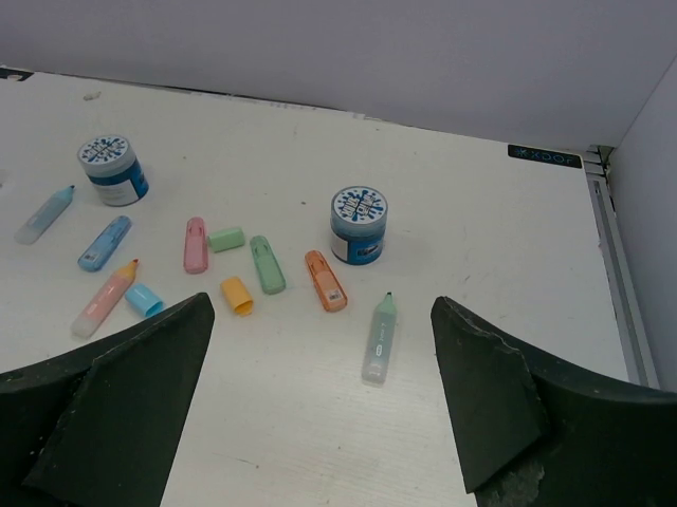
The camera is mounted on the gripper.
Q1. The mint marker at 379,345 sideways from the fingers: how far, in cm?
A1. 4.6cm to the right.

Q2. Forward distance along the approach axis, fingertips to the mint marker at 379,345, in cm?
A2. Roughly 11.5cm ahead of the tips.

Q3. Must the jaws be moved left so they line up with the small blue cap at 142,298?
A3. yes

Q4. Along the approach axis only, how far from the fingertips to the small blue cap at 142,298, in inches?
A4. Still 6.5in.

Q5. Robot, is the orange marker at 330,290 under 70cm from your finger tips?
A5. yes

